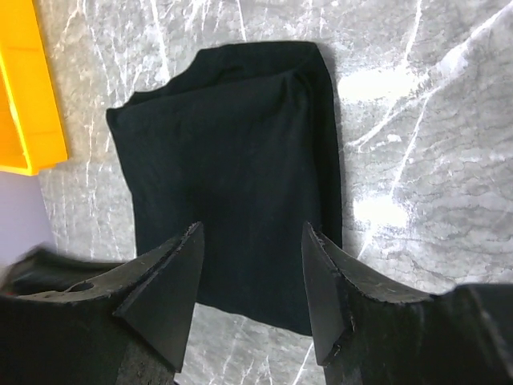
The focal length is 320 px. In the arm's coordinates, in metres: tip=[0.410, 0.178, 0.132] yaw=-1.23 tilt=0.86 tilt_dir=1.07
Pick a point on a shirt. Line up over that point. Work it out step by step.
Shirt: pixel (233, 136)
Going straight down, the gripper lands at: (352, 182)
Error right in the picture ≈ -0.102 m
Error up in the picture ≈ 0.029 m
Picture right, in the arm's axes = (cos(yaw), sin(yaw)) = (cos(-1.23), sin(-1.23)) = (0.334, -0.942)
Picture up, in the arm's axes = (-sin(yaw), cos(yaw)) = (0.942, 0.334)
Move = error right * picture right + error up * picture up = -0.102 * (0.334, -0.942) + 0.029 * (0.942, 0.334) = (-0.007, 0.106) m
New position = tip + move = (0.410, 0.178) + (-0.007, 0.106) = (0.403, 0.284) m
Length of the move = sqrt((-0.007)^2 + 0.106^2) = 0.106 m
Lined up before moving (within 0.02 m)? 0.106 >= 0.02, so no
